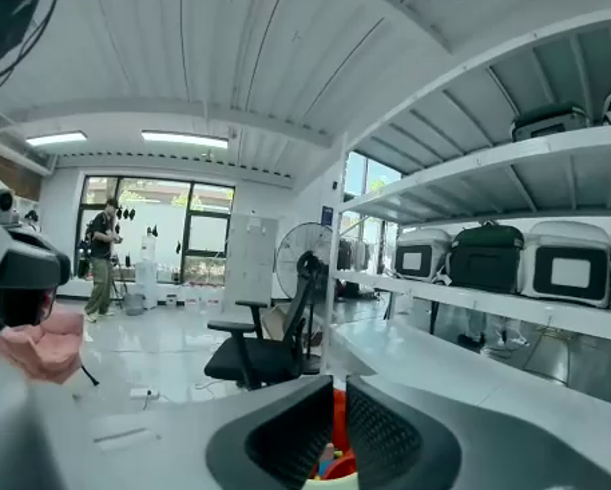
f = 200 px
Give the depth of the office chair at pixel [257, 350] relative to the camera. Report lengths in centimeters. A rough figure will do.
120 cm from the camera.
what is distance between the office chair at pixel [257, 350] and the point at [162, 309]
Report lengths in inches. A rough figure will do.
Around 116 in, point to point.
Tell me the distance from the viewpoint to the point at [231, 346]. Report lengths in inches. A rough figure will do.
Depth: 48 in.
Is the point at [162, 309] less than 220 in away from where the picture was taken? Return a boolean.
true
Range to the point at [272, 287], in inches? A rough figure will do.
152 in from the camera.
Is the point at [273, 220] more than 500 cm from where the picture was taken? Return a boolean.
false
